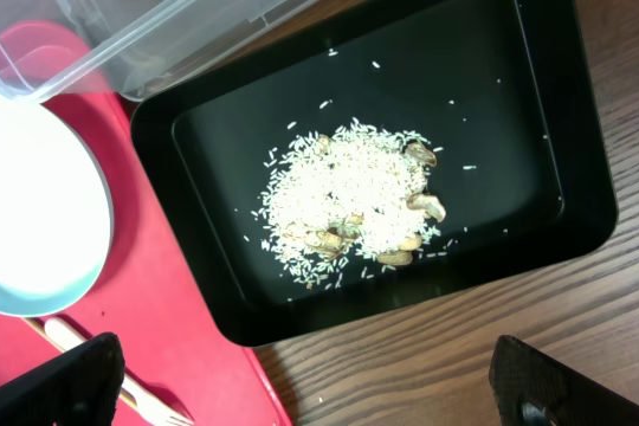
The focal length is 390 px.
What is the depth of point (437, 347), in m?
0.30
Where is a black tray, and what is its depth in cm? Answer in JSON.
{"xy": [488, 53], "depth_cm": 24.7}
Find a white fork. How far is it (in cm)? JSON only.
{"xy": [66, 336], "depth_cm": 33.4}
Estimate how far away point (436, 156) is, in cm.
26.6
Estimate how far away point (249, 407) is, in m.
0.34
